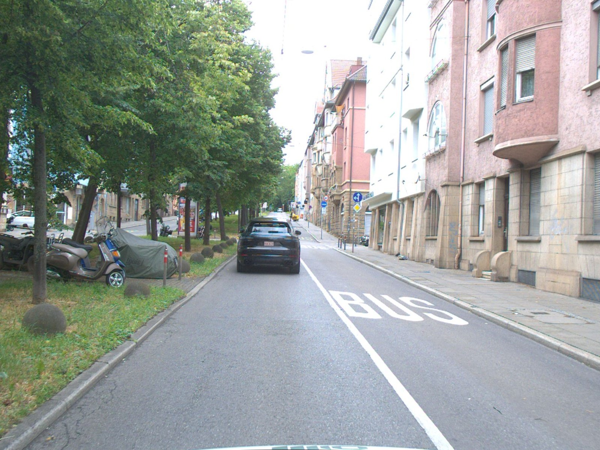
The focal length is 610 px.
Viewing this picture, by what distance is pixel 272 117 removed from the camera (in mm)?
31539

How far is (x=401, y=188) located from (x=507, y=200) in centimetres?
1167

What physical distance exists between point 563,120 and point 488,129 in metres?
6.08

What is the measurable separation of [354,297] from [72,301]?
6056mm

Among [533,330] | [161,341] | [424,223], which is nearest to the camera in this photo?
[161,341]

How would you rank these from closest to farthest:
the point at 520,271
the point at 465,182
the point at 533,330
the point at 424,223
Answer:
the point at 533,330 → the point at 520,271 → the point at 465,182 → the point at 424,223

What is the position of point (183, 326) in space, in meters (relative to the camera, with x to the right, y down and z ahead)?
(-1.74, 1.44, 9.03)

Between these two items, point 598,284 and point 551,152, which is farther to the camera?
point 551,152

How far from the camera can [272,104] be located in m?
26.0

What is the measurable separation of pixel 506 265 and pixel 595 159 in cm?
487

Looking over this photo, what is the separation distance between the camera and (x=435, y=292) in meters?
15.7

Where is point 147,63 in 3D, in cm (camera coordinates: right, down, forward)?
(-225, -227, 885)

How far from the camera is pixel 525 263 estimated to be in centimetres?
1761

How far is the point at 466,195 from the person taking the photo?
2328 cm

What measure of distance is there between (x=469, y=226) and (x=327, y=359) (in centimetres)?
1698

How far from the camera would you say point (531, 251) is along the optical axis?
680 inches

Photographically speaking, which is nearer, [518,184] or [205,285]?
[205,285]

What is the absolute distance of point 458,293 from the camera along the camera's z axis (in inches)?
583

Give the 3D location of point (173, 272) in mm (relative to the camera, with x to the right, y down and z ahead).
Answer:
(-3304, 1183, 15718)

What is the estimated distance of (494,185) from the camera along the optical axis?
66.7 ft

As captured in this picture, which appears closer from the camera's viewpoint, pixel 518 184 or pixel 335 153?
pixel 518 184

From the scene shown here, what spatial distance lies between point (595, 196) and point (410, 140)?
52.0 ft

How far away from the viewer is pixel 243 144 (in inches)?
936
